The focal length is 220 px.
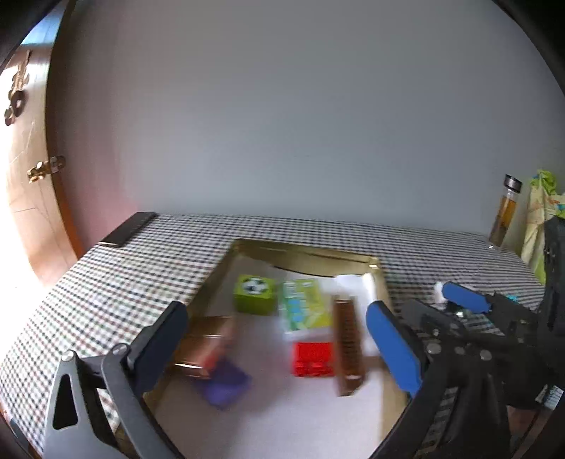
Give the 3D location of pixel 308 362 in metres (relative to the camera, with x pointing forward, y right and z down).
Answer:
(0.158, 0.027, 0.101)

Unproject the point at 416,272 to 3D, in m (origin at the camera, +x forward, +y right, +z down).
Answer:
(0.311, 0.241, 0.054)

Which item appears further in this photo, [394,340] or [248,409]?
[248,409]

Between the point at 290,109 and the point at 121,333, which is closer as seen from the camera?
the point at 121,333

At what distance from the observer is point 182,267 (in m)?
0.317

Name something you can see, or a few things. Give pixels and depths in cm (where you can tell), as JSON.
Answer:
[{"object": "brown comb", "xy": [348, 346]}, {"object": "green soccer-ball cube", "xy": [254, 290], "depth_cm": 22.5}, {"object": "bottle", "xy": [505, 212]}, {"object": "copper metal case", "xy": [205, 344], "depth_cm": 16.1}, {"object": "gold tin tray", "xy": [304, 249], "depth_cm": 28.2}, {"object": "green-white box", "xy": [302, 307], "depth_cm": 21.3}]

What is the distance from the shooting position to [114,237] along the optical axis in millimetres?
377

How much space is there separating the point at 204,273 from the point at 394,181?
16.95 inches

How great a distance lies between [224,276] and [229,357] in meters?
0.107

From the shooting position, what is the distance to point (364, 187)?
441 millimetres

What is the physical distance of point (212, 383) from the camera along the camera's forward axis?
0.142m

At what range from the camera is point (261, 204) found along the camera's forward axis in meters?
0.490

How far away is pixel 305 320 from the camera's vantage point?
0.199 metres

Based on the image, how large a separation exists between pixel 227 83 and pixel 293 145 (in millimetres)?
201

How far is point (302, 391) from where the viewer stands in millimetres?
157

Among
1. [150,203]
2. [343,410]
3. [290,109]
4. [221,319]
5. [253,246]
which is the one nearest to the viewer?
[343,410]

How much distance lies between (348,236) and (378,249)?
0.068 metres

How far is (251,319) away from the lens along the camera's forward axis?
22.7 centimetres
